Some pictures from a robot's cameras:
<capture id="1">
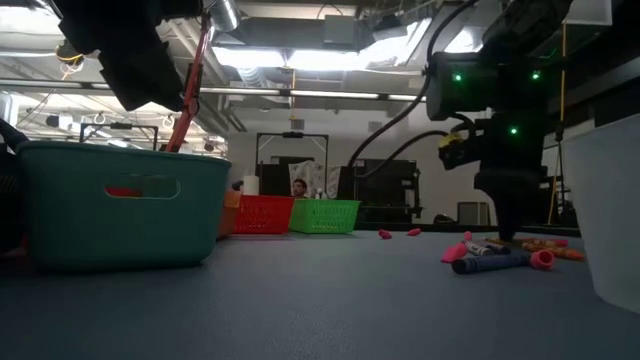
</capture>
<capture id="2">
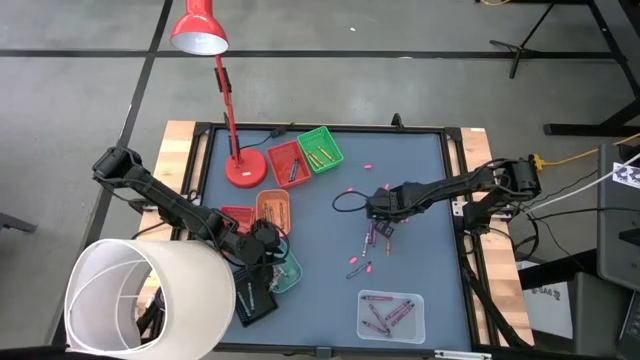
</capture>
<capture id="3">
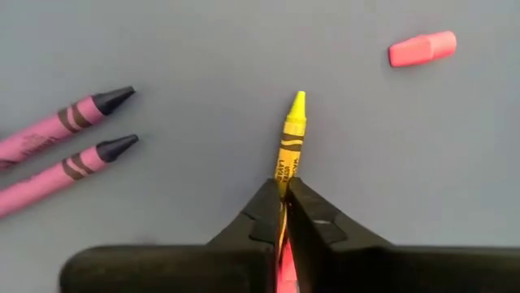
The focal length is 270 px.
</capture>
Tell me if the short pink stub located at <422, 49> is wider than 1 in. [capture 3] no
